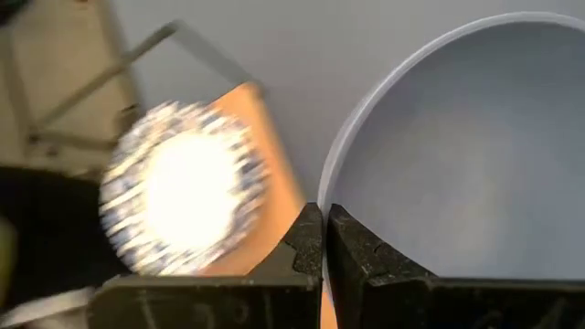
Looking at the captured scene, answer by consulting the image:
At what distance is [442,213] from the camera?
141mm

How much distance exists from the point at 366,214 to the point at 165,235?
0.292m

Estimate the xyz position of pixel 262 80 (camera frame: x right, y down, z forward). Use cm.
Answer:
(-4.8, -12.6, 43.1)

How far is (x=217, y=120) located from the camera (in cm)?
35.0

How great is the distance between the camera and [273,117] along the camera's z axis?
0.419 m

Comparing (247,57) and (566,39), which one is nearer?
(566,39)

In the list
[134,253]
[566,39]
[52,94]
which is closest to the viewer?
[566,39]

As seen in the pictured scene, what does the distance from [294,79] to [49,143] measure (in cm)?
201.8

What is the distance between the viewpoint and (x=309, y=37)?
41.2 centimetres

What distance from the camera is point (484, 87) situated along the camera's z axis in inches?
4.91

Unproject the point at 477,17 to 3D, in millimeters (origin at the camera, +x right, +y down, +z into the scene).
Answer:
(215, -176, 342)

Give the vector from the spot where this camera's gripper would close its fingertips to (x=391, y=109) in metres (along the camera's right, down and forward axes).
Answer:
(0.029, -0.042, 0.010)

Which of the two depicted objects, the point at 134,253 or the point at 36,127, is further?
the point at 36,127

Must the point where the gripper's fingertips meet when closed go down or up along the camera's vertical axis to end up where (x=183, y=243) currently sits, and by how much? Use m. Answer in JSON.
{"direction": "down", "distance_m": 0.071}

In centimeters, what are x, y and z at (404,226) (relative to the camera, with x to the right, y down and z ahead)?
(5.1, 2.8, 13.6)

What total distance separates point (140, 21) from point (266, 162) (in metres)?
0.386

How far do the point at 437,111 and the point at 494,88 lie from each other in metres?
0.026

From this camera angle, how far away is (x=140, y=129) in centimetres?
36.7

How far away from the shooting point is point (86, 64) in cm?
176.1

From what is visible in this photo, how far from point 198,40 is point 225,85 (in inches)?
3.85

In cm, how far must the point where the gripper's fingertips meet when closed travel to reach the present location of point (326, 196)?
1.2

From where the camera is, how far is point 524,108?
0.129 metres

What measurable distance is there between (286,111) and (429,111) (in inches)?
11.86

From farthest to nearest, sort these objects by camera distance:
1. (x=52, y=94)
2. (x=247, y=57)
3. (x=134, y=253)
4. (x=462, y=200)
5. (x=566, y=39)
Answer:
(x=52, y=94)
(x=247, y=57)
(x=134, y=253)
(x=462, y=200)
(x=566, y=39)

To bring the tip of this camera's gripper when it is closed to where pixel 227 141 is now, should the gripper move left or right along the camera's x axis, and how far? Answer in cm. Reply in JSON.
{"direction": "left", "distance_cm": 8.9}

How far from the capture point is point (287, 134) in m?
0.410
